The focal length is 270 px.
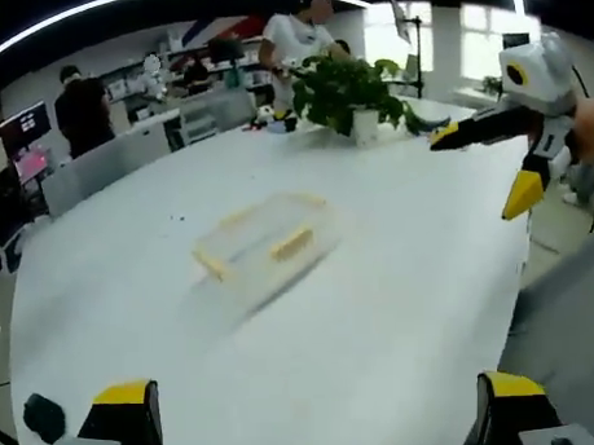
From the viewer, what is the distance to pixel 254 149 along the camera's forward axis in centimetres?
88.4

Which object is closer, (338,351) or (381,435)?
(381,435)

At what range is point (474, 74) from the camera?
3.890m

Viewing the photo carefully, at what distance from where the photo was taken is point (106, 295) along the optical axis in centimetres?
37.4

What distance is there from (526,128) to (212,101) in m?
2.884

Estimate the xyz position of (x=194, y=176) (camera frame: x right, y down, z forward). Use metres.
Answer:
(-0.294, -0.137, 0.749)

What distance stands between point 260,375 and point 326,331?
0.292 ft

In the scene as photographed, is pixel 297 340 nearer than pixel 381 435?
No

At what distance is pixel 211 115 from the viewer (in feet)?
8.738

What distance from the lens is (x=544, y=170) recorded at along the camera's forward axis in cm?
15.6

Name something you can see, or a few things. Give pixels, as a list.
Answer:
- clear container (268, 242)

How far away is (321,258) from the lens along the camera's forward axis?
39.5 cm

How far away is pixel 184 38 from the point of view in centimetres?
393.5

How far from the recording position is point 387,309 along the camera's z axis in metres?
0.302

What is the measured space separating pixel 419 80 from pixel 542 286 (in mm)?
2232

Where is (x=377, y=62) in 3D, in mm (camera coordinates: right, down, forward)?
(235, -506, 726)

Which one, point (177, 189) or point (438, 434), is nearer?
point (438, 434)

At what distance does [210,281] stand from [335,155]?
51.3cm
